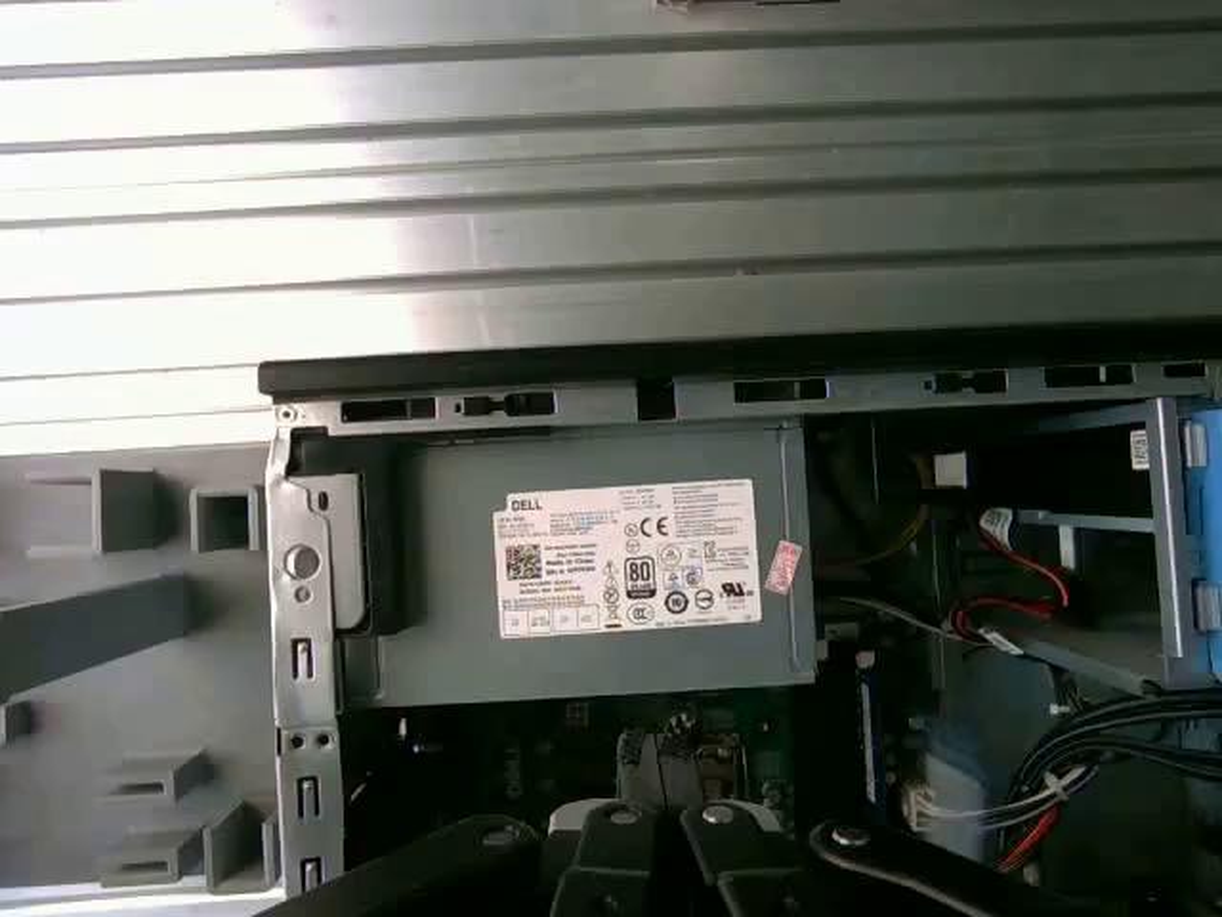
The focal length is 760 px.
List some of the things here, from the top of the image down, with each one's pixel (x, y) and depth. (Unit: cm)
- red wire: [1039, 610]; 30.2 cm
- gray plastic panel: [457, 654]; 22.1 cm
- gray plastic panel: [209, 688]; 36.9 cm
- black cable bundle: [1089, 738]; 31.0 cm

